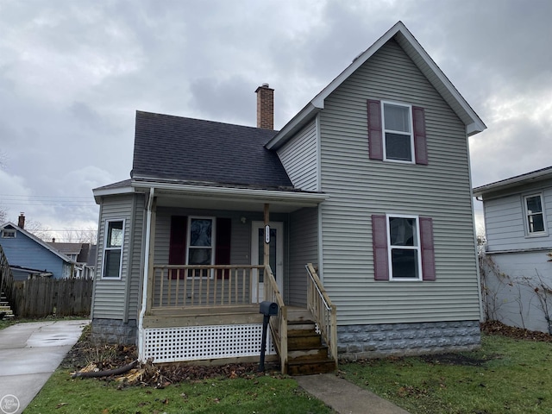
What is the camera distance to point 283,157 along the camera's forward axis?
10805mm

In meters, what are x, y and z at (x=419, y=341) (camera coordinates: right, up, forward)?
(3.21, -3.02, 8.63)

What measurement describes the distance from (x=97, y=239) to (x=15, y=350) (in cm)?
294

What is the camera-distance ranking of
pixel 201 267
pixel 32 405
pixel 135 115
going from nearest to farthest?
pixel 32 405
pixel 201 267
pixel 135 115

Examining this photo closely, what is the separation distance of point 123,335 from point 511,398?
7.75 meters

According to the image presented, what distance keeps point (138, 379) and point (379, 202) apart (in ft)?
19.8

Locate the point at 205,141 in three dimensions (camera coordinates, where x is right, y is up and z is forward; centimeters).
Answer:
(-199, 184, 1093)

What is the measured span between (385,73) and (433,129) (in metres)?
1.84

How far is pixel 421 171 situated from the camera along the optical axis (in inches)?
367

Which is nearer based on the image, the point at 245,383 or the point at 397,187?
the point at 245,383

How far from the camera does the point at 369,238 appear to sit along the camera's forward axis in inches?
340

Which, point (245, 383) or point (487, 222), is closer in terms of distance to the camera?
point (245, 383)

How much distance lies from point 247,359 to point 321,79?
12514 millimetres

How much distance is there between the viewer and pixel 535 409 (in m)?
5.00

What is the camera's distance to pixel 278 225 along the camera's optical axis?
9.74 m

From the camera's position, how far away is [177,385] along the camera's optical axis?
5.89 meters

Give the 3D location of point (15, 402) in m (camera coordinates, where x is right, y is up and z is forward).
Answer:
(-3.36, -2.52, 4.97)

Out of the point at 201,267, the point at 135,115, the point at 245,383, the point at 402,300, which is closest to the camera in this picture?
the point at 245,383

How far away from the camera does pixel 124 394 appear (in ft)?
17.6

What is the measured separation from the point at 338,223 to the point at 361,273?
3.93 feet

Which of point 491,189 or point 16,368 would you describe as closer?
point 16,368

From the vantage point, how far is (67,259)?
27.1m

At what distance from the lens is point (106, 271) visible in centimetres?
945
